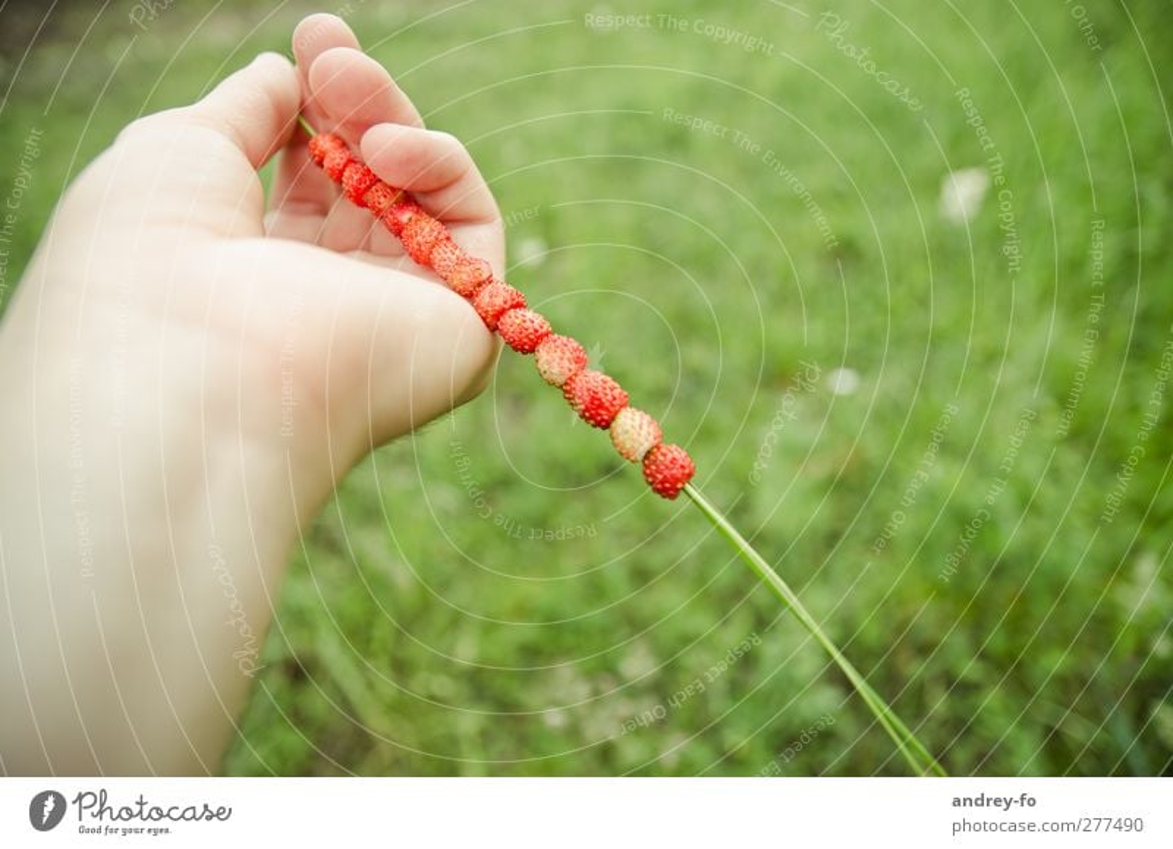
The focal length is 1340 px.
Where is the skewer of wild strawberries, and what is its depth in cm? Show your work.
Pixel: (575, 386)
Edge pixels: (299, 116), (944, 773)
Size in pixels = sqrt((944 - 299)^2 + (773 - 116)^2) = 921 px
Real size ≈ 20.0 cm
Distance from the camera = focal length * real size / size in pixels = 1340 * 20.0 / 921 = 29.1 cm
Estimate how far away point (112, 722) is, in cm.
29.2
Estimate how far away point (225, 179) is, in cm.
30.8
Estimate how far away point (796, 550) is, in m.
0.386
